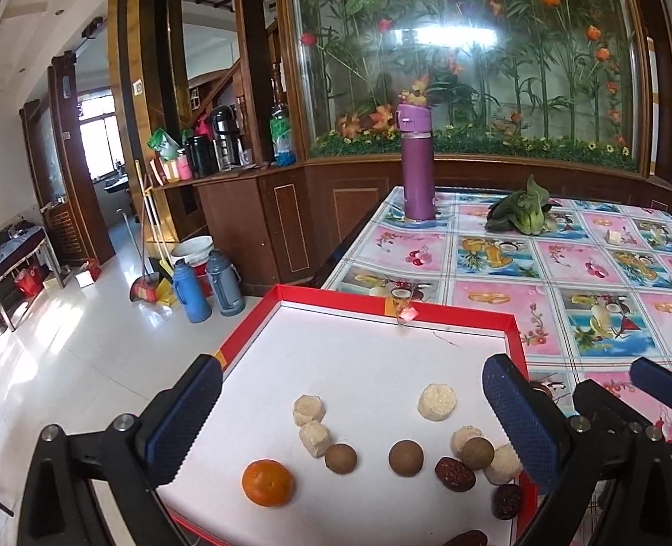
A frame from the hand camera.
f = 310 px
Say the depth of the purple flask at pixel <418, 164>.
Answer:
533 millimeters
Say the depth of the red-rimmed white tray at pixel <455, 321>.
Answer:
294 millimeters
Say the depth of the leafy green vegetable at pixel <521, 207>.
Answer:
438 millimeters
